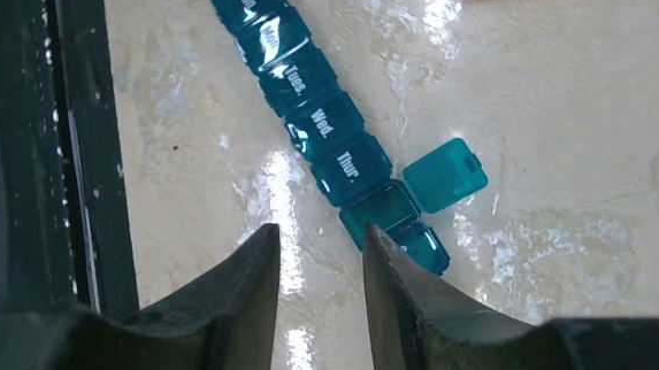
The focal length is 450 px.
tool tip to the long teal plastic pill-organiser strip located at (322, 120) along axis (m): 0.101
